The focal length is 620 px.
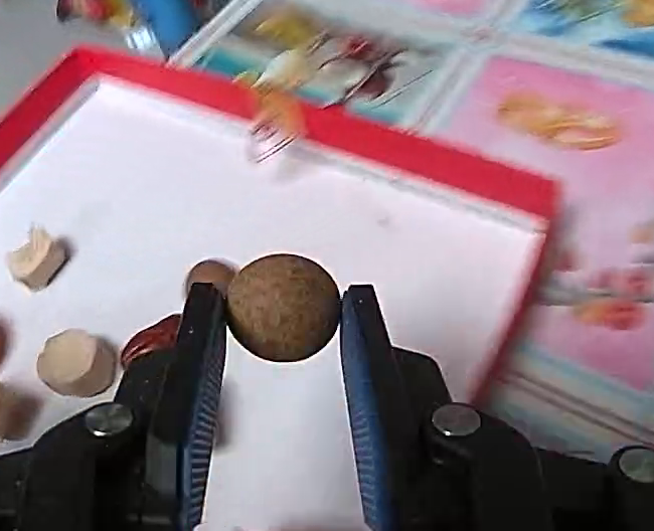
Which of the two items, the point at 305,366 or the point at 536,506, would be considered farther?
the point at 305,366

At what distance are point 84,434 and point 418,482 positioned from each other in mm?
45

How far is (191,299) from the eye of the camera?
0.12 metres

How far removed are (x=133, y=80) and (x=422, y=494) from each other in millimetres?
283

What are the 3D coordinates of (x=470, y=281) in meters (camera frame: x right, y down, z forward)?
(0.050, 0.006, 0.213)

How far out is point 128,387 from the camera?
9.4cm

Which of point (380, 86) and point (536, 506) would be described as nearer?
point (536, 506)

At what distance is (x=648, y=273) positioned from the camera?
19.7 centimetres

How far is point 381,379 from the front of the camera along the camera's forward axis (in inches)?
3.80

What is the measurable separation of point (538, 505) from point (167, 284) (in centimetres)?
19.5

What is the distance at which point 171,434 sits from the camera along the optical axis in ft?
0.27

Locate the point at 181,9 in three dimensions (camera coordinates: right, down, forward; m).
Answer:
(-0.413, -0.719, 1.615)

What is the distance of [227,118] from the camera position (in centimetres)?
27.8

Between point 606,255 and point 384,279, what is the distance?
0.265 feet

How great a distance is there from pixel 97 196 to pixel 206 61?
0.10 metres

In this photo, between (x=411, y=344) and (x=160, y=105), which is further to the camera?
(x=160, y=105)

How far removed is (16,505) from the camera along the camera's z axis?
0.232 feet

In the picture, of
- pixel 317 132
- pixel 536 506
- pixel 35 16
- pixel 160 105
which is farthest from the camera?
pixel 35 16

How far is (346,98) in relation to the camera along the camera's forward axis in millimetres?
290

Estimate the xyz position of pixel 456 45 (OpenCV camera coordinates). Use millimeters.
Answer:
(66, -107, 289)

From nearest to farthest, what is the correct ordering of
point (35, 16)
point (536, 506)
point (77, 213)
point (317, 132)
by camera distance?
1. point (536, 506)
2. point (317, 132)
3. point (77, 213)
4. point (35, 16)

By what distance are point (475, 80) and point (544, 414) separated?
6.23 inches

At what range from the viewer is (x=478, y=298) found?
8.22 inches
